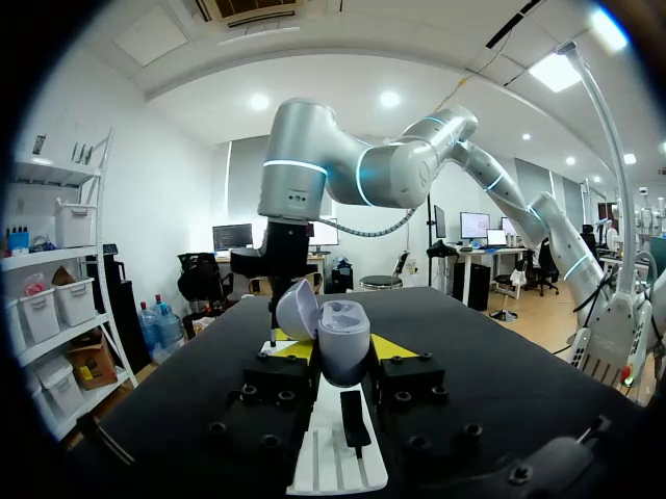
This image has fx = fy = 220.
Q: Estimate how far from the lens the spot at (462,87) is. Report lengths in feet. Tell me briefly.
A: I'd estimate 4.8 ft.
Q: Is the case at (343,331) less than 0.58 ft from the camera? Write 1 for yes and 0 for no.
A: 1
Q: What is the depth value of the spot at (520,245) in feet? Tell me briefly.
A: That's 7.9 ft.
Q: Which would the camera see as farther away: the spot at (365,403) or the spot at (440,86)? Tell me briefly.
A: It would be the spot at (440,86).
Q: Which one is more distant from the lens: the spot at (488,233) or the spot at (489,278)? Tell me briefly.
A: It would be the spot at (488,233).
Q: How far would I have to move to get from the spot at (462,87) to the case at (343,331) in a straight line in feet? Tell me briefly.
A: I get 8.1 ft.
Q: How far is the spot at (258,75) from me, looking through this camera in feet? Tell me briefly.
A: Looks like 4.5 ft.
Q: I'm wondering how far the spot at (520,245) is from the spot at (440,86). Report lengths in feet. Tell me briefly.
A: Around 7.8 ft, point to point.
